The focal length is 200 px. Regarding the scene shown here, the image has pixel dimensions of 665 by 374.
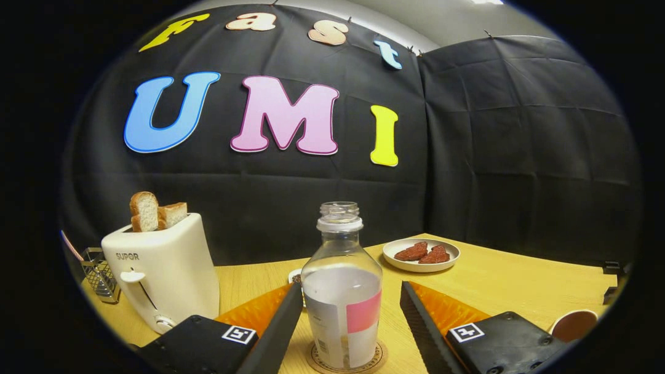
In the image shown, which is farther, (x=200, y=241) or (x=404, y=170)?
(x=404, y=170)

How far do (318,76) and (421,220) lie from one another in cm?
90.6

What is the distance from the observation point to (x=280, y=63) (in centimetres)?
56.3

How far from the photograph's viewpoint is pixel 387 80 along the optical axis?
0.863m

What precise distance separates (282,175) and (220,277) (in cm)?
35.5

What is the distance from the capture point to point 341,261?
0.407ft

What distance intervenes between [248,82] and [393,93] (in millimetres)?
687

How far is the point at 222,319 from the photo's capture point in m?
0.075

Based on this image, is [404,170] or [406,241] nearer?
[406,241]

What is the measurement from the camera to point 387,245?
508 mm

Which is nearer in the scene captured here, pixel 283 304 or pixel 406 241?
pixel 283 304

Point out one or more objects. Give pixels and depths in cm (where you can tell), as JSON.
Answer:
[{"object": "bottle", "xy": [342, 294], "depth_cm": 11.2}, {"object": "toaster", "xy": [162, 270]}]

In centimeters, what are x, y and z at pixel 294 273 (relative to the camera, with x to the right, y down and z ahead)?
(-7.9, 19.1, 35.6)

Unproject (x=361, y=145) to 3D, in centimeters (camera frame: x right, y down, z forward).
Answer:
(10.5, -18.1, 74.0)

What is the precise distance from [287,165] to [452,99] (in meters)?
1.041

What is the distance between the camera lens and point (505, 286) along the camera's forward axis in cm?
23.7

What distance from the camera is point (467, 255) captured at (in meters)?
0.430

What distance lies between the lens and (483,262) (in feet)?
1.215
